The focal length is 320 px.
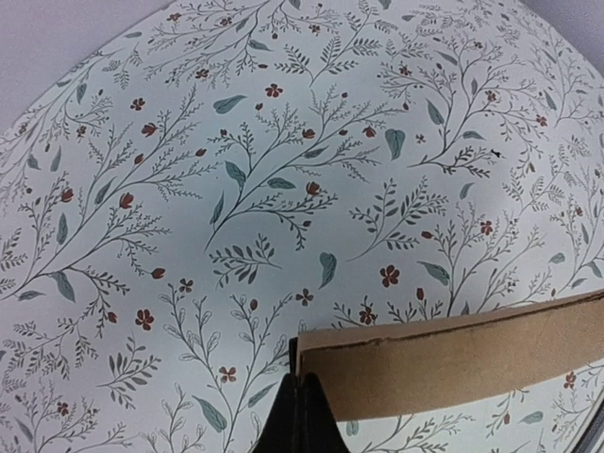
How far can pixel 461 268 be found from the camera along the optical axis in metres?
0.245

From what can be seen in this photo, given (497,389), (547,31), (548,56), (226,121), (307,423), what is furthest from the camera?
(547,31)

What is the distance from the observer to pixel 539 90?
1.028 feet

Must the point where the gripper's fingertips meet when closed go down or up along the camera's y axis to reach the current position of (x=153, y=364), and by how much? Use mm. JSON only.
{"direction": "down", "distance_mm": 59}

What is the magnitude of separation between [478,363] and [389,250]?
0.152 meters

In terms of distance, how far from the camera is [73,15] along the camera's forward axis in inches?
10.23

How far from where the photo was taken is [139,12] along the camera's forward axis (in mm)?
324

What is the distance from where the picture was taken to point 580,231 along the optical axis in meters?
0.257

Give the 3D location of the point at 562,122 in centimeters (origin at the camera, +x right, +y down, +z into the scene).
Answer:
(33.1, -12.6, 29.9)

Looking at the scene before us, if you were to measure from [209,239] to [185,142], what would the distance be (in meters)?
0.095

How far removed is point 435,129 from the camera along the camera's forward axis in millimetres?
285

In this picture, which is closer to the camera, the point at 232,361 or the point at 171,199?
the point at 232,361

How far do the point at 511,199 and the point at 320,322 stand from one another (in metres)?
0.215

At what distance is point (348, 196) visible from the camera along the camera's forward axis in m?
0.262

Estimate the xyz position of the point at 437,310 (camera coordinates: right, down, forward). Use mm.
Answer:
(110, 70, 235)

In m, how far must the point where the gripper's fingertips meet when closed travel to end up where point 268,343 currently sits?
0.142

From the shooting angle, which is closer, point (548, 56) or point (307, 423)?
point (307, 423)

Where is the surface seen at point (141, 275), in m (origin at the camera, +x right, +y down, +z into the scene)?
(-0.129, 0.043, 0.240)

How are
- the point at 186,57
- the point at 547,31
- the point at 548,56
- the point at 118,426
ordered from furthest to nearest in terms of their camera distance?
the point at 547,31
the point at 548,56
the point at 186,57
the point at 118,426

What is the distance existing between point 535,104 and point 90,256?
0.510m

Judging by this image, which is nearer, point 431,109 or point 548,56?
point 431,109

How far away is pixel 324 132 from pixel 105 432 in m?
0.329

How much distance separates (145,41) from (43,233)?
24.9 centimetres

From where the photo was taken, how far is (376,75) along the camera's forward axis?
0.994 ft

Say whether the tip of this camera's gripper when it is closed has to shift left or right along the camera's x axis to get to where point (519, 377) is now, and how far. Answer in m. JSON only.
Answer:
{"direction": "right", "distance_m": 0.091}

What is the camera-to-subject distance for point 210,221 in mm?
254

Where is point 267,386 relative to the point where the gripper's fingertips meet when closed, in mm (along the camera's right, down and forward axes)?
(-24, 69, 125)
